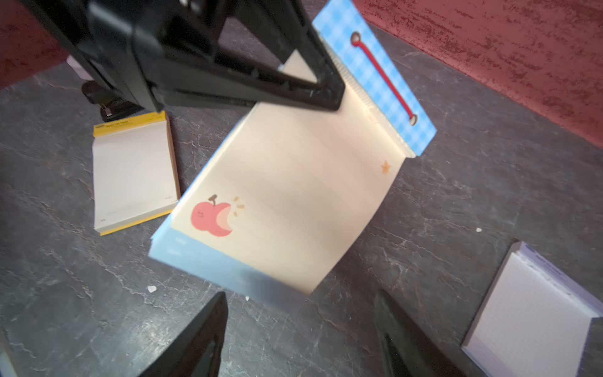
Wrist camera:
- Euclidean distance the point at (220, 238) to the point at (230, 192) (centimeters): 1.9
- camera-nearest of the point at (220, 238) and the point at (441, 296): point at (220, 238)
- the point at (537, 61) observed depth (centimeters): 36.4
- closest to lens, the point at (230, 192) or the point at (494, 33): point at (230, 192)
